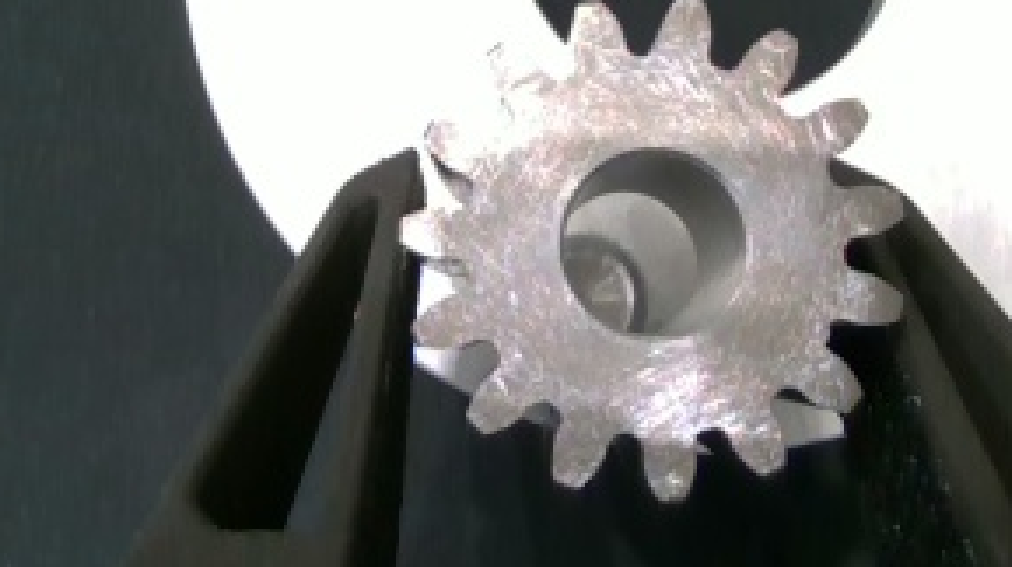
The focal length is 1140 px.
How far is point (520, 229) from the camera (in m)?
0.096
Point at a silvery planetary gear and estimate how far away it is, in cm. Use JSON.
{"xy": [642, 229], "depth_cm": 11.1}
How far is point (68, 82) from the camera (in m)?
0.153
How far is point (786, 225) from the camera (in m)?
0.097
